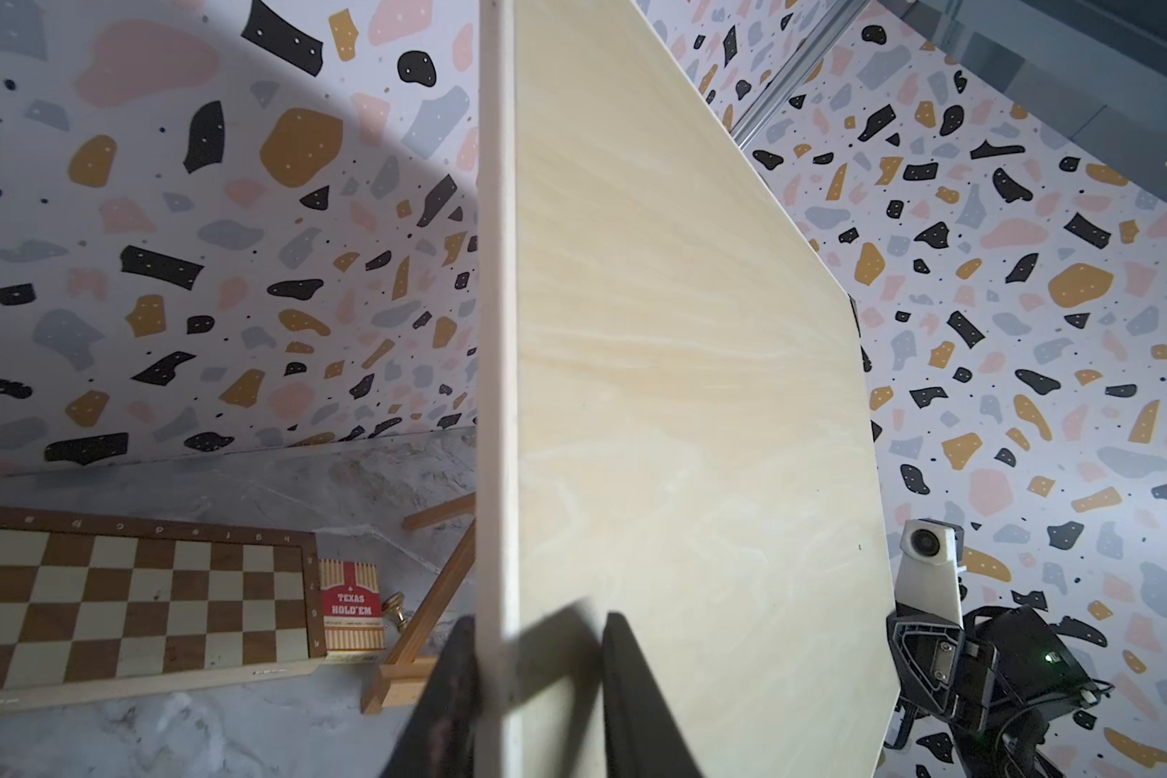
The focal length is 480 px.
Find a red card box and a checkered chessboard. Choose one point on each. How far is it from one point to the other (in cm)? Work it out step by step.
Red card box: pixel (352, 608), depth ≈ 46.8 cm
Checkered chessboard: pixel (120, 606), depth ≈ 33.6 cm
Offset in the image plane ≈ 12.6 cm
Depth offset = 46.8 - 33.6 = 13.2 cm
Total distance = sqrt(offset in the image plane^2 + depth offset^2) = sqrt(12.6^2 + 13.2^2) = 18.2 cm
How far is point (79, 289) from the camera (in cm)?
33.2
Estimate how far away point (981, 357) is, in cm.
69.5
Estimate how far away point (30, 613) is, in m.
0.302
